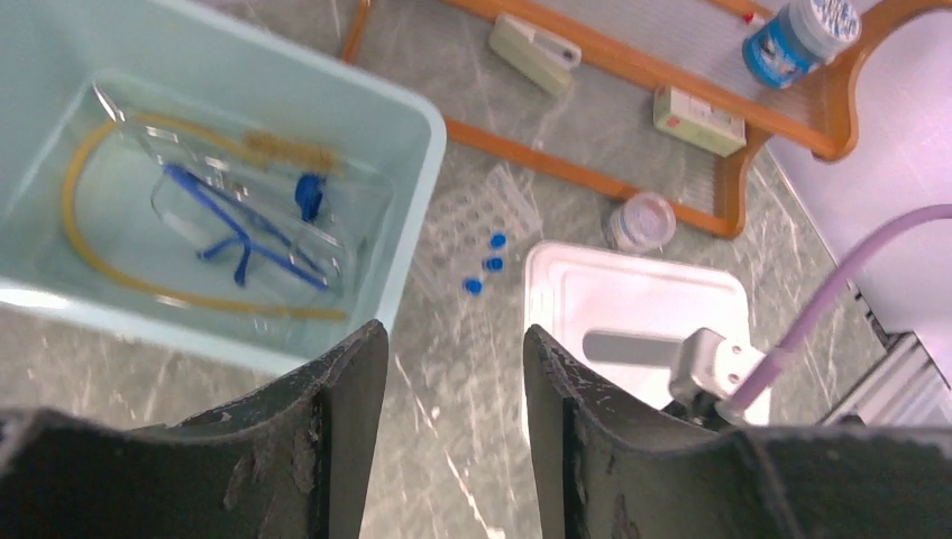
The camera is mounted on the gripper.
* **fingertip advance needed to reach the teal bin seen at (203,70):** 10.3 in
* **the teal bin sideways distance from gripper:** left by 7.8 in
